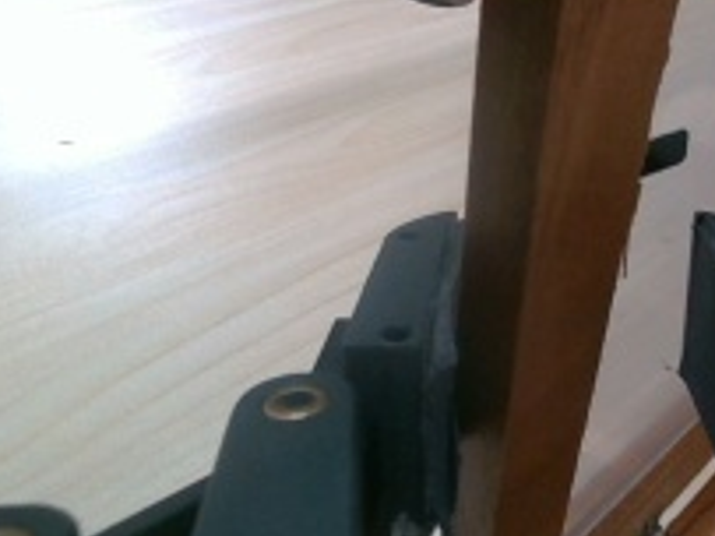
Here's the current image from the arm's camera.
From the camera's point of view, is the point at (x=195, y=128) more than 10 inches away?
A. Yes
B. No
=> A
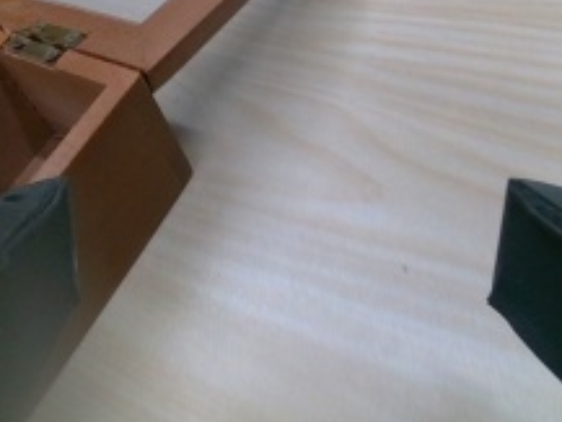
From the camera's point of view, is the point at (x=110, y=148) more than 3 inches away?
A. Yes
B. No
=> A
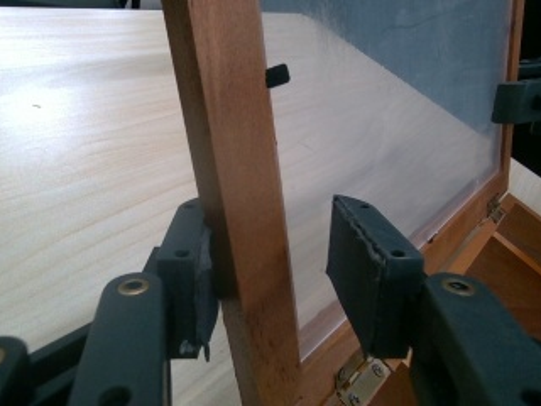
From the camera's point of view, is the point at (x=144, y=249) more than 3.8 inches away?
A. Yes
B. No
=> A
